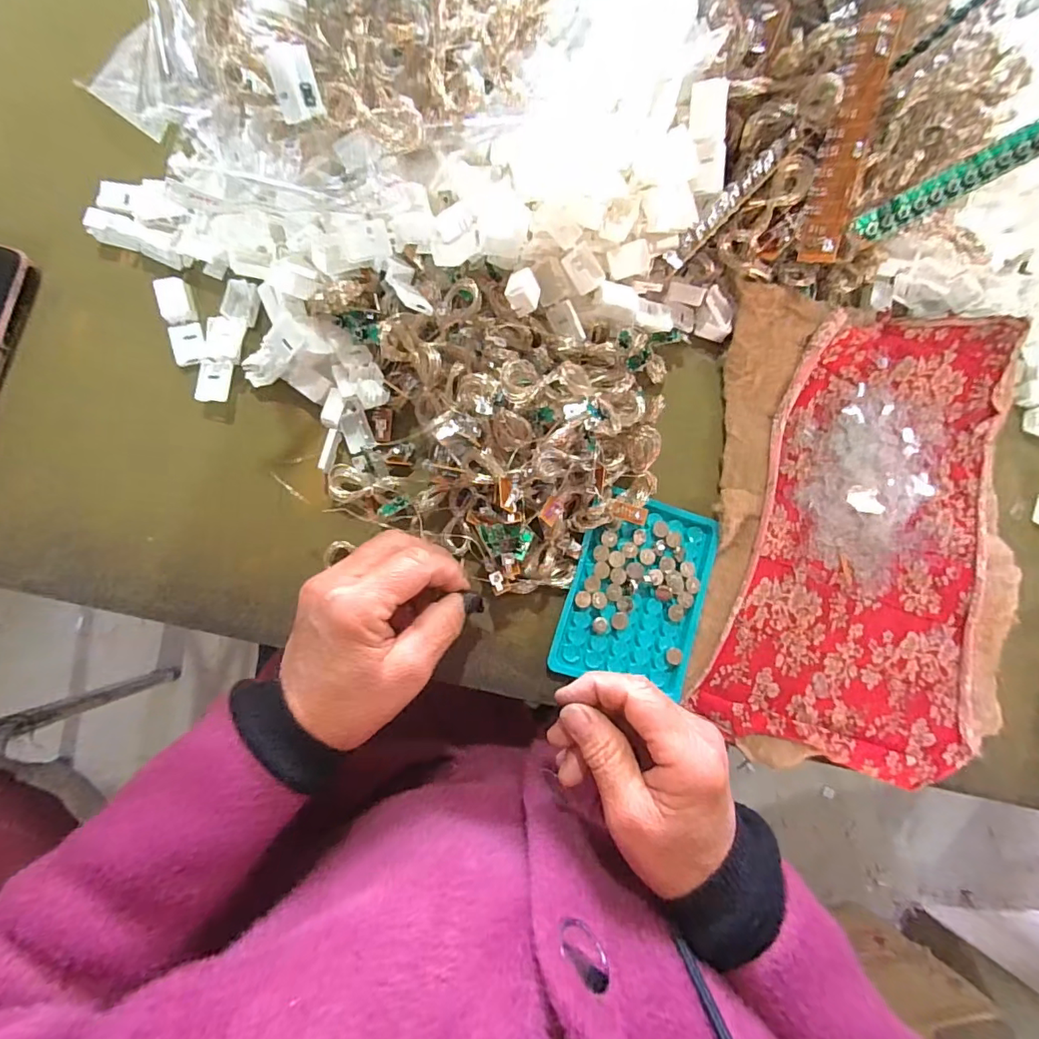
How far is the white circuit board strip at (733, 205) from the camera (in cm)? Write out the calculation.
Opposite edges: (799, 129), (666, 270)
Real span ≈ 12.1 cm
Span in pixels = √((799 - 666)² + (270 - 129)²) = 194 px
Focal length ≈ 510 px
Distance = focal length · real span / span in pixels = 510 · 12.1 / 194 = 31.8 cm
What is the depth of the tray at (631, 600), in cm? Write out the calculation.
Opposite edges: (657, 501), (615, 672)
Real span ≈ 12.0 cm
Span in pixels = √((657 - 615)² + (672 - 501)²) = 176 px
Distance = focal length · real span / span in pixels = 510 · 12.0 / 176 = 34.8 cm
